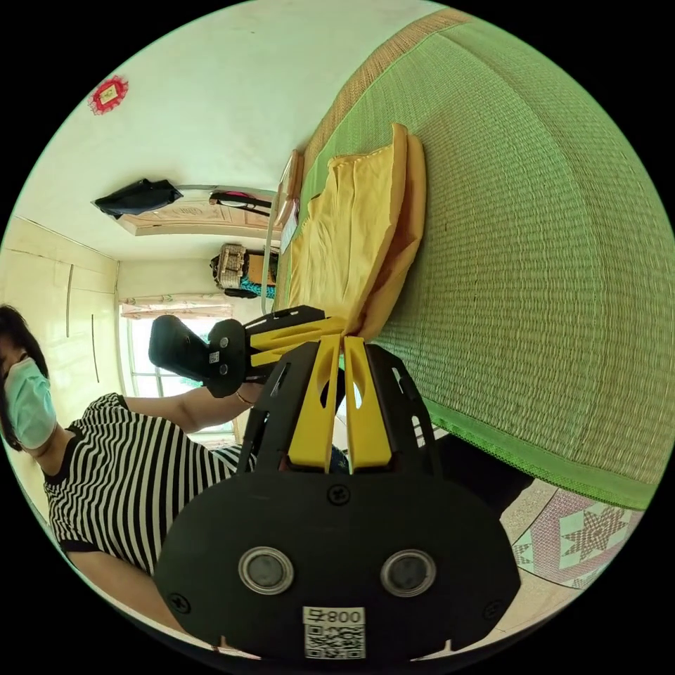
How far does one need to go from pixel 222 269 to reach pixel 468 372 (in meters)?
3.54

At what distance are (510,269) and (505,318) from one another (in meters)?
0.06

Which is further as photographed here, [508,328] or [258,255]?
[258,255]

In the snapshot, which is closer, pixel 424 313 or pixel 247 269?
pixel 424 313

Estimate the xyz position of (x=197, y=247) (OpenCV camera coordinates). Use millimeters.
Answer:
(-2608, -1744, 2769)

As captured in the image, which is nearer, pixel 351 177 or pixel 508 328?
pixel 508 328

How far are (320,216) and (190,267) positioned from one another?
4191 millimetres

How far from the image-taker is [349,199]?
0.41 m

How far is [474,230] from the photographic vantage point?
19.4 centimetres

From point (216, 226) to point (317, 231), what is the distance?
2.85 m

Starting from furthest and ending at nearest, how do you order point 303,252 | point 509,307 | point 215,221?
point 215,221
point 303,252
point 509,307

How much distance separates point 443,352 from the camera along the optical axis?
0.24m

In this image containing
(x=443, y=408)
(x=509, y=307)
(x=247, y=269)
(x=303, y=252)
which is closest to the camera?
(x=509, y=307)

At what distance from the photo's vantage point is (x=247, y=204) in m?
1.53

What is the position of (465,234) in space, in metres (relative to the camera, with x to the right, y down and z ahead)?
(0.164, -0.144, 0.206)

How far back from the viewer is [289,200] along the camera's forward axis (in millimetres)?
1019

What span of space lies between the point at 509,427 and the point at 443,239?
255 millimetres

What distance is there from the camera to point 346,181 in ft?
1.38

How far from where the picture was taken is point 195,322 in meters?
3.55

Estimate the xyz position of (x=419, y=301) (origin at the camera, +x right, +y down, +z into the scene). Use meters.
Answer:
(0.121, -0.064, 0.284)

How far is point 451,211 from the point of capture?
0.724 ft

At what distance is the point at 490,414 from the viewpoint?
0.18 meters

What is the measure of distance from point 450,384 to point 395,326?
0.460ft
